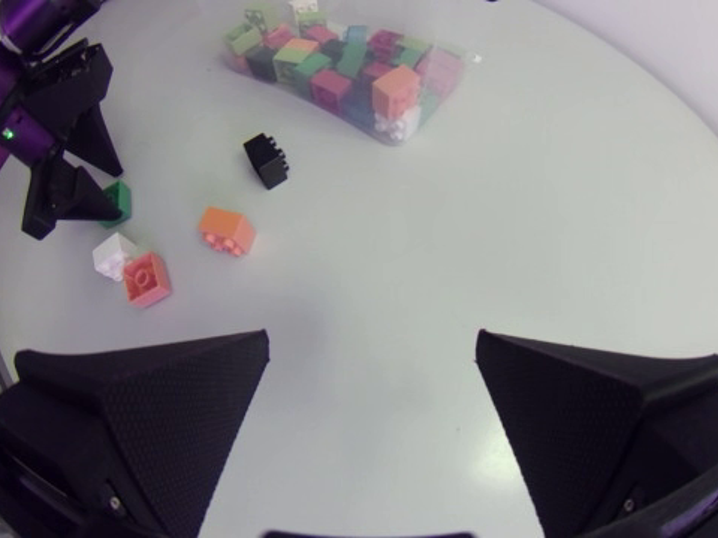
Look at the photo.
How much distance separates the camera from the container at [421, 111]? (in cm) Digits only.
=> 25.3
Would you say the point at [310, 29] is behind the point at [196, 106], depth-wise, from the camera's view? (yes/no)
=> no
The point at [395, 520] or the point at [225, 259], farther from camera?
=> point at [225, 259]
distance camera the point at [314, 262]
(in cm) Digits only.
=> 24.6
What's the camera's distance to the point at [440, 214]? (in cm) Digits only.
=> 25.6
